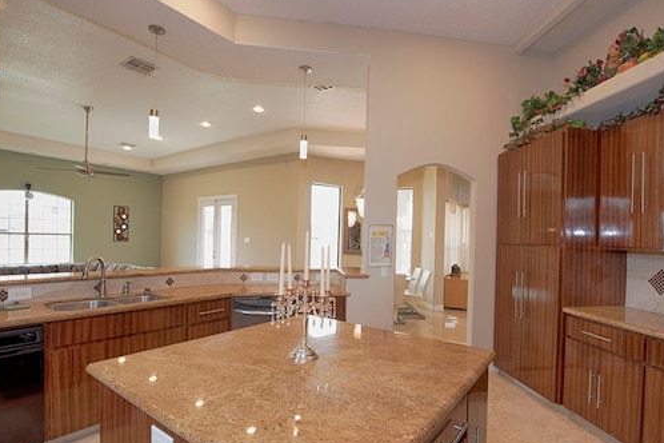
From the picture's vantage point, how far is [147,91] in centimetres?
486

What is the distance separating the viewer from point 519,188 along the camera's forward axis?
3.27m

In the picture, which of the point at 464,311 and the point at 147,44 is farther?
the point at 464,311

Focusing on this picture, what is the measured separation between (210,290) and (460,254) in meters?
6.64

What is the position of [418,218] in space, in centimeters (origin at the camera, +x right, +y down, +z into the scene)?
(202, -6, 798)

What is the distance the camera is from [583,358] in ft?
8.19

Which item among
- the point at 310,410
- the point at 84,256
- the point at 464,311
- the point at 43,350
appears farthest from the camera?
the point at 84,256

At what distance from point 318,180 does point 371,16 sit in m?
3.93

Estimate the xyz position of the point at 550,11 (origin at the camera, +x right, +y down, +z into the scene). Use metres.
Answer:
(1.97, -1.87, 3.16)

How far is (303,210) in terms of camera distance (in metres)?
6.77

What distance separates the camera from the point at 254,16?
3.40 metres

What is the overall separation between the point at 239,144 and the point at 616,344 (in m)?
6.56

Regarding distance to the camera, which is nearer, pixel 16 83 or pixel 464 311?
pixel 16 83

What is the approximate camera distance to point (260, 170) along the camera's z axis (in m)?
7.42

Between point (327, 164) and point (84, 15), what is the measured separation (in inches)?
184

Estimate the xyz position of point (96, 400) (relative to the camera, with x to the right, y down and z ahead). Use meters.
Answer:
(-1.64, 1.26, 2.44)

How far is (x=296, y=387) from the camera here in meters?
1.17

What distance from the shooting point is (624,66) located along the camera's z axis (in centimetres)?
252

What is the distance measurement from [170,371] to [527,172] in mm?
3231

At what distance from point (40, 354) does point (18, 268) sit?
3.17 m

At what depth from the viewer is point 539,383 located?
286 centimetres

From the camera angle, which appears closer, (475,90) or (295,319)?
(295,319)

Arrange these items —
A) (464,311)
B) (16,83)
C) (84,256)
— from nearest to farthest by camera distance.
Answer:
(16,83)
(464,311)
(84,256)
